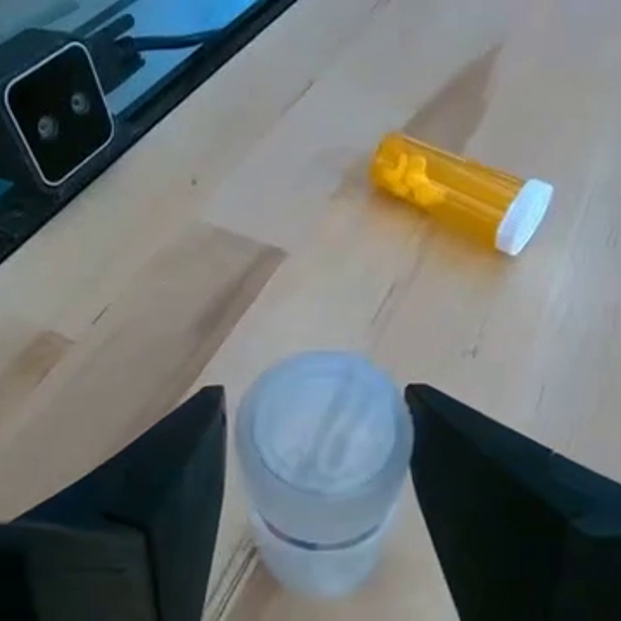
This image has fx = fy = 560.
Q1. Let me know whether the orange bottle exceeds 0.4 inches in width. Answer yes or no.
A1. Yes.

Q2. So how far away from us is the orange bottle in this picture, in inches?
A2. 7.7 inches.

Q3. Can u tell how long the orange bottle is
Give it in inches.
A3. 2.6 inches.

